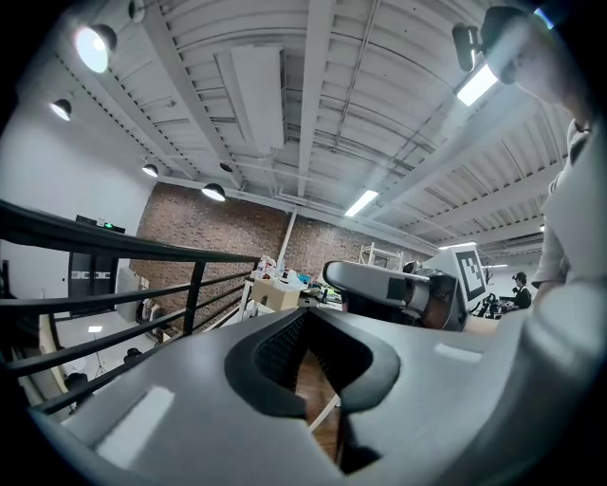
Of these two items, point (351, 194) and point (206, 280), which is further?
point (351, 194)

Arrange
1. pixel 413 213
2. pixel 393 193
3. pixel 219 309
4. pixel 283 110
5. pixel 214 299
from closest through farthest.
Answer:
pixel 214 299 → pixel 219 309 → pixel 283 110 → pixel 393 193 → pixel 413 213

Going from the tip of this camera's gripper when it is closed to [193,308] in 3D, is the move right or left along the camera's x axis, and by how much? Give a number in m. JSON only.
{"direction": "left", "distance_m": 0.744}

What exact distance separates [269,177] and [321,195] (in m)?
1.524

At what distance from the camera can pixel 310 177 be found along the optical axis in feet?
10.374

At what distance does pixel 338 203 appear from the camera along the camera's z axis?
13.539ft

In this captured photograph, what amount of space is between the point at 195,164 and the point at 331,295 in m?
5.280

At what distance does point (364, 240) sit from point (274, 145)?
11.395 feet

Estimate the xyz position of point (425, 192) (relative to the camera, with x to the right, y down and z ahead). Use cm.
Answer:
(251.0, -97.6, 237.3)

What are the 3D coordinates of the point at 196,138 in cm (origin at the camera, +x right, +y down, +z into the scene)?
(-248.2, -234.2, 243.5)

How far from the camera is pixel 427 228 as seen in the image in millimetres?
3229

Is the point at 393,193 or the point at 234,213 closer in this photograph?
the point at 393,193

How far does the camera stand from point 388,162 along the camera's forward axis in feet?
6.799

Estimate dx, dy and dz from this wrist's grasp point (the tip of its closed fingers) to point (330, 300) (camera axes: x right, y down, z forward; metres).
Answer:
(0.287, 0.634, 1.412)

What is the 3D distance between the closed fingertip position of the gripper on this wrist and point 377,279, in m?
0.059

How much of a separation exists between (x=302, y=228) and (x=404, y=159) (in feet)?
9.600

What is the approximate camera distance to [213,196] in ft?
8.910

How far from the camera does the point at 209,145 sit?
2229 millimetres

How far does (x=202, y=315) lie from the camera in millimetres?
3256

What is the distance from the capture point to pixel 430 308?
10.5cm

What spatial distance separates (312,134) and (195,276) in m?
2.247

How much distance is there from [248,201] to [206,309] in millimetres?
3367

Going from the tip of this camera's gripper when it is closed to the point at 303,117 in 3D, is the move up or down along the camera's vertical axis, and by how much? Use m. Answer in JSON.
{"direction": "up", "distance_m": 1.542}

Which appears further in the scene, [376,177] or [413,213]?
[413,213]

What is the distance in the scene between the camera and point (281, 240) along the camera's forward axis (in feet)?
13.002

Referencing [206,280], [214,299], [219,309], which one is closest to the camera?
[206,280]

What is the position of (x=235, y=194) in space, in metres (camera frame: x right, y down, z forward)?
(-2.100, -1.386, 4.049)
